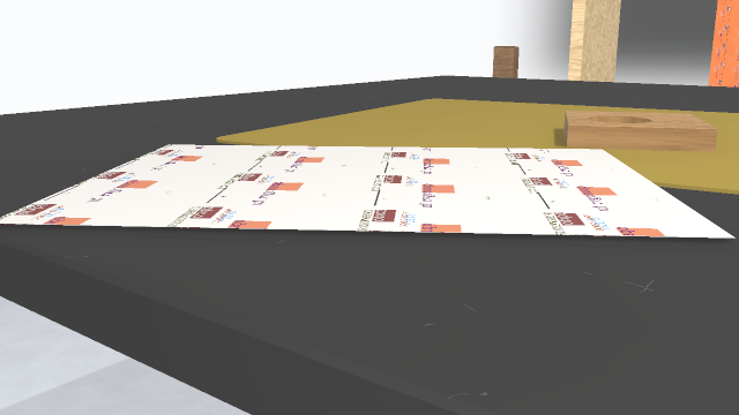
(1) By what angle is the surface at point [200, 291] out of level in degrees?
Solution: 0
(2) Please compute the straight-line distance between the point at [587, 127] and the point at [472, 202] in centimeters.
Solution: 18.7
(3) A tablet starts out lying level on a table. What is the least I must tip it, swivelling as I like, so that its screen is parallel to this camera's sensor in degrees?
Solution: 76
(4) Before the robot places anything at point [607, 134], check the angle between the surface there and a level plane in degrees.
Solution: 90
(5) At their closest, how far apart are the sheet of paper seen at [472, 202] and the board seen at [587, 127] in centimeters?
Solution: 0.5
